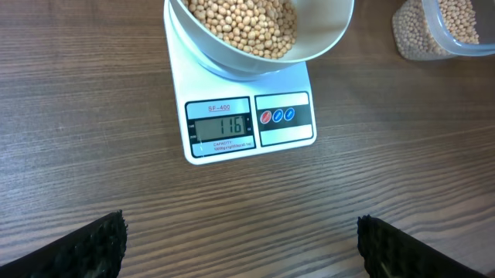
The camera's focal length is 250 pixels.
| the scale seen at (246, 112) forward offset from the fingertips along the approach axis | 17.9 cm. |
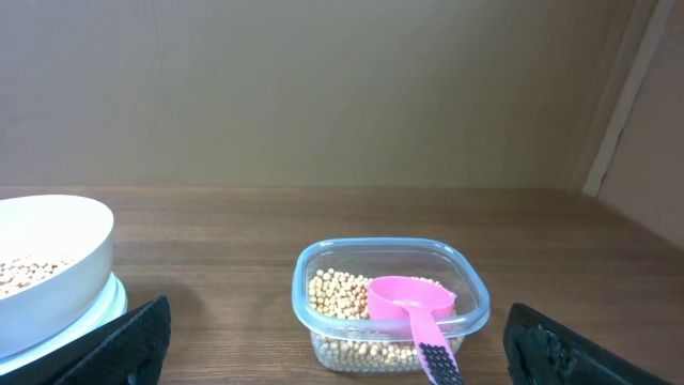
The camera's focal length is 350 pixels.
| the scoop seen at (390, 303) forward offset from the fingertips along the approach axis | 13.8 cm. |
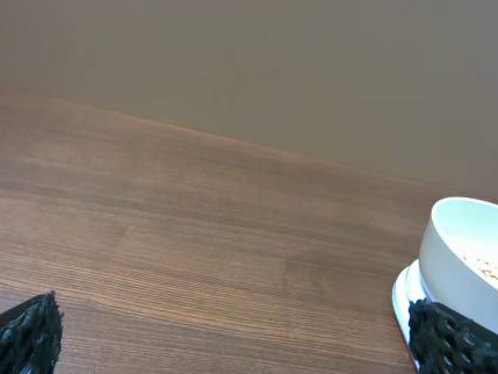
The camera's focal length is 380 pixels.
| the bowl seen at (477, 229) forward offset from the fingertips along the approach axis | 24.9 cm. |
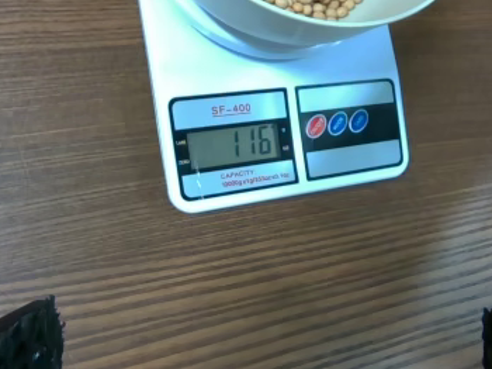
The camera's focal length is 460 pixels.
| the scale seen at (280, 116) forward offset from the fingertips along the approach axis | 17.9 cm. |
